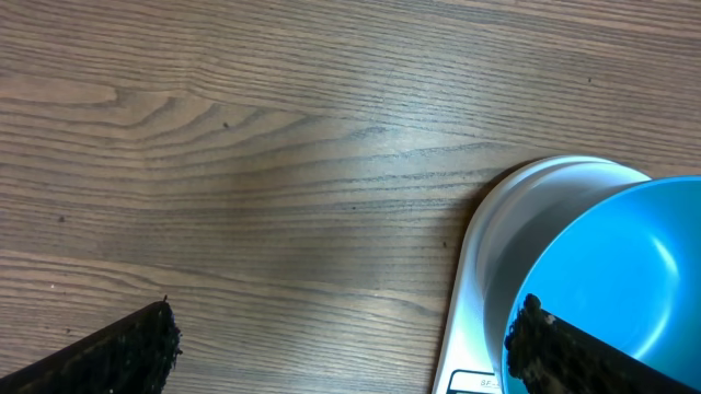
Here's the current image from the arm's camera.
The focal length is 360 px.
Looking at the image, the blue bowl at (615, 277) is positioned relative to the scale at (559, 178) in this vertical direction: down.
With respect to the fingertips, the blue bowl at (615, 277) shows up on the right side of the frame.
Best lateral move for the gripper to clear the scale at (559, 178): left.
